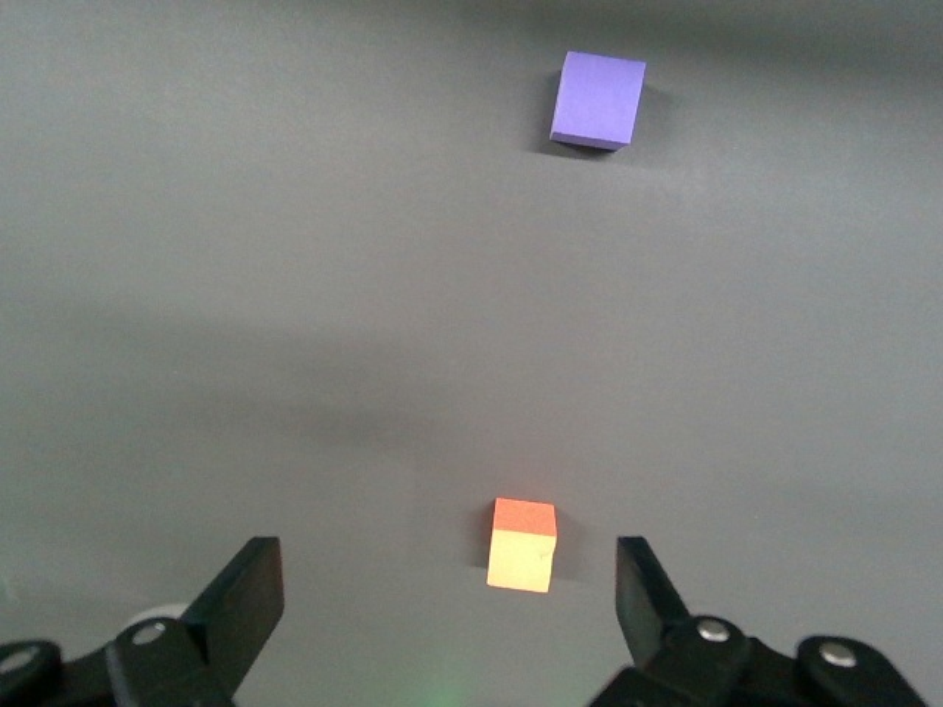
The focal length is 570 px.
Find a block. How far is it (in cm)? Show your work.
Pixel: (600, 87)
Edges: (559, 94), (637, 108)
Apparent size = sqrt((637 - 559)^2 + (108 - 94)^2) = 79 px
Real size: about 6.2 cm
Distance from the camera = focal length * real size / apparent size = 570 * 6.2 / 79 = 44.7 cm
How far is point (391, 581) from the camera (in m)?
0.628
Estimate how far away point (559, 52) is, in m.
0.485
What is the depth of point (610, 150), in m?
0.499
